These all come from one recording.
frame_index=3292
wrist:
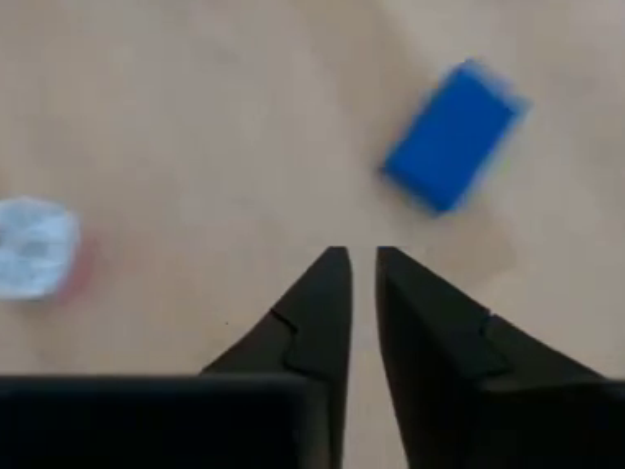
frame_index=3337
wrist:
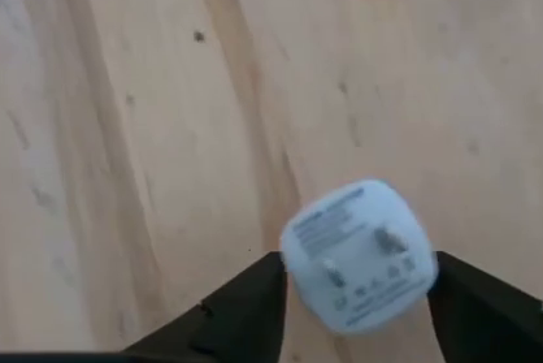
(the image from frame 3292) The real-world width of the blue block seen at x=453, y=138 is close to 1.4 inches.
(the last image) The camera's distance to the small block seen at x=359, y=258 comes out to 3.6 inches.
